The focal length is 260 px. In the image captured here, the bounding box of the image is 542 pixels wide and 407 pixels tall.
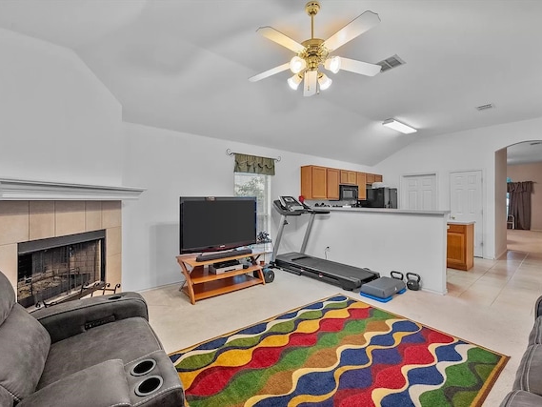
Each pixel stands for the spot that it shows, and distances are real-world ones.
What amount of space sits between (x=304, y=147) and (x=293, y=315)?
134 inches

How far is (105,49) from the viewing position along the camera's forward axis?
2.37m

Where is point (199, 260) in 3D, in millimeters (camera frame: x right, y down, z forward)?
(-905, 720, 3182)

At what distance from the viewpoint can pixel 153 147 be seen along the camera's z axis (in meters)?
3.50

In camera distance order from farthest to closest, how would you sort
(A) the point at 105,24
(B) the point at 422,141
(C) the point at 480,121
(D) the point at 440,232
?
1. (B) the point at 422,141
2. (C) the point at 480,121
3. (D) the point at 440,232
4. (A) the point at 105,24

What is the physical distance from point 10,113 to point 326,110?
3.92 metres

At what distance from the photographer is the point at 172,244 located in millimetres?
3704

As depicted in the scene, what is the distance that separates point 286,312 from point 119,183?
7.81ft

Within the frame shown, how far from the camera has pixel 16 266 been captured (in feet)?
6.27

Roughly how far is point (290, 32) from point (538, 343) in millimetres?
2890

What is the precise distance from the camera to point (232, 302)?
3062 millimetres

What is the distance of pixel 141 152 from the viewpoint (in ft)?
11.1

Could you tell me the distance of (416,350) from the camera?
211cm

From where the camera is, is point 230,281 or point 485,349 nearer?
point 485,349

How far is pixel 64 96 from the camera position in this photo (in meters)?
2.23

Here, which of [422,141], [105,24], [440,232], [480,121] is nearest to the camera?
[105,24]

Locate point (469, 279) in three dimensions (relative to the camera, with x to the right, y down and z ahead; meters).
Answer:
(2.97, 1.15, 3.95)

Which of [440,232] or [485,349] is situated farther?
[440,232]

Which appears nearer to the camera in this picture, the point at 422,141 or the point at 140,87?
the point at 140,87

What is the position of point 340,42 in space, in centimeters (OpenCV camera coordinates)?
(54, -127, 203)

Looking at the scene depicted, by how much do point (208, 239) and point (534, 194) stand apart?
40.8 ft

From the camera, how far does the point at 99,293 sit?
2776mm

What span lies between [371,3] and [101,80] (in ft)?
8.90
